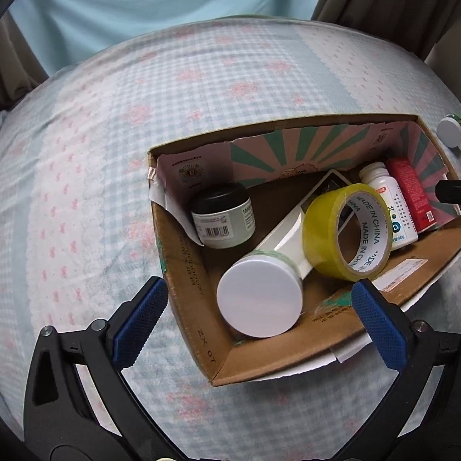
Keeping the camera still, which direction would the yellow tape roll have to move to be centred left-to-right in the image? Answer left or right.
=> left
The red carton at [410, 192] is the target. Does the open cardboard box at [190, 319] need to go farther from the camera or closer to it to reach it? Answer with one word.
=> farther
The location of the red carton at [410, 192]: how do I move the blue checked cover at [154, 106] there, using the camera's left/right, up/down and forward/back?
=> 0.351 meters right, 0.140 meters down, 0.052 meters back
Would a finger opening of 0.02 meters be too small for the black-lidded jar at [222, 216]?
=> yes
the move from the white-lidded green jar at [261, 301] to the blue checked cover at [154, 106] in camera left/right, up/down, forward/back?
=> 0.164 meters left, 0.238 meters up, 0.118 meters forward
